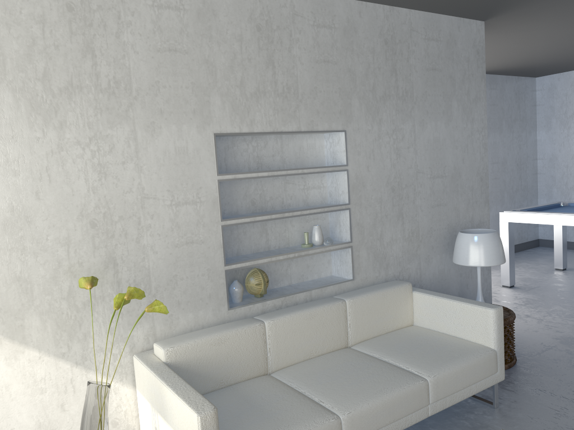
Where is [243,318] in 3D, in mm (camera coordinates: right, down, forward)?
(-249, 595, 2846)

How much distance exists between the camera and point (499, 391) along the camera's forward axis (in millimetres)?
3066

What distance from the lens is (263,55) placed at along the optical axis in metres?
2.84

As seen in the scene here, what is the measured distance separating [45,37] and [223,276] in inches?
57.2

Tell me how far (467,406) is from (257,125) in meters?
2.04

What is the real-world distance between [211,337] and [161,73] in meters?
1.35

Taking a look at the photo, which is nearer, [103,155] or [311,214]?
[103,155]

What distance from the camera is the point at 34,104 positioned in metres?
2.21

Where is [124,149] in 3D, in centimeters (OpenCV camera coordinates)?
(-79, -32, 243)

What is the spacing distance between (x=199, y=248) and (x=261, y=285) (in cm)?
49

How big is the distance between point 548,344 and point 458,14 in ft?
8.41

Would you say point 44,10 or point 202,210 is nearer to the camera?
point 44,10

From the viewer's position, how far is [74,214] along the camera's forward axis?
2.32 m

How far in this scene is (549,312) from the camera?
4457mm

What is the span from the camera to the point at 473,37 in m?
3.87

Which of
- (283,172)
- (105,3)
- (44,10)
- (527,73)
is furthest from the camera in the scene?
(527,73)

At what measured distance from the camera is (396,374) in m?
2.53

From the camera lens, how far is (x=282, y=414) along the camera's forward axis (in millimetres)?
2197

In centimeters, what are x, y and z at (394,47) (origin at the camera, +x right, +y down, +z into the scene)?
(74, -115, 340)

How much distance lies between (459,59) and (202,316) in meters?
2.71

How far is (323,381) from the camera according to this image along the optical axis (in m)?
2.51

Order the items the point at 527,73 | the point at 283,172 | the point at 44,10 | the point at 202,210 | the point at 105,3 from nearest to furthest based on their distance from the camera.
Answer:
1. the point at 44,10
2. the point at 105,3
3. the point at 202,210
4. the point at 283,172
5. the point at 527,73

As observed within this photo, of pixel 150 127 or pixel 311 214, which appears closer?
pixel 150 127
